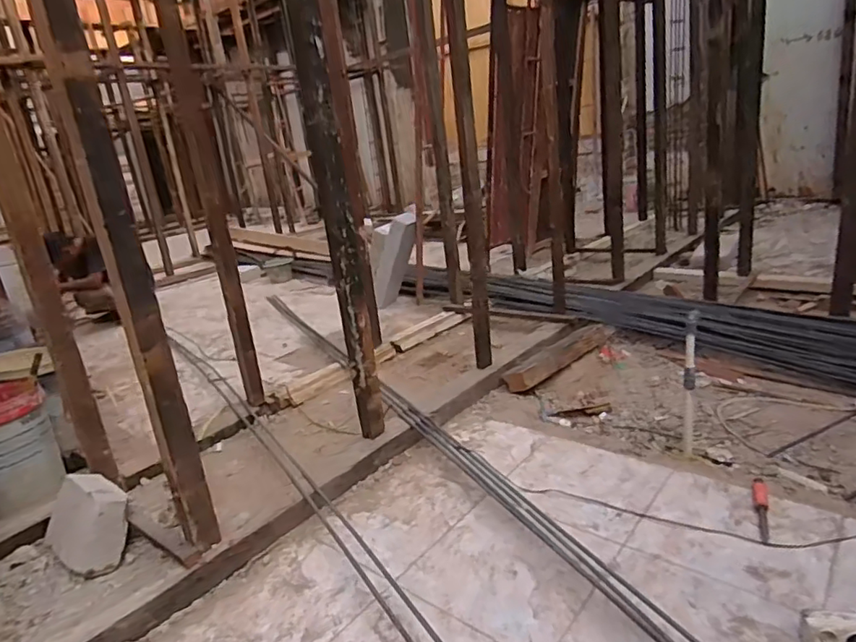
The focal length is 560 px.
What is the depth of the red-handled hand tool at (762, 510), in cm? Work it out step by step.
Edges: (758, 478), (764, 543)
Actual size across the line of sight: about 16.5 cm
Size in the image = sqrt((764 - 758)^2 + (543 - 478)^2) = 65 px
Distance from the camera = focal length * actual size / size in the image = 560 * 16.5 / 65 = 142.2 cm
